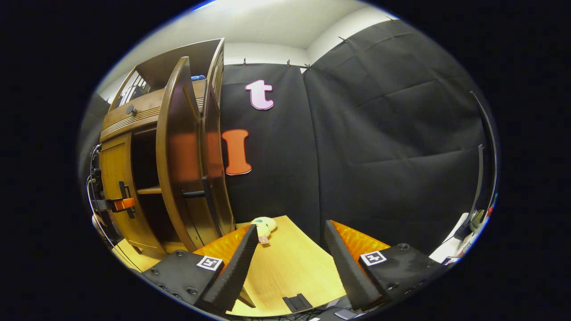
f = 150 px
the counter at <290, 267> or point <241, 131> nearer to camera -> counter at <290, 267>
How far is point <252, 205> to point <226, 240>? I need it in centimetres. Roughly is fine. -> 98
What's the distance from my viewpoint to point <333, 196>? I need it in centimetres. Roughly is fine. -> 96
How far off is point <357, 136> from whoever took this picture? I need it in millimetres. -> 766
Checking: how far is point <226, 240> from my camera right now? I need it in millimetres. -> 101
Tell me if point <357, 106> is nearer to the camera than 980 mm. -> yes
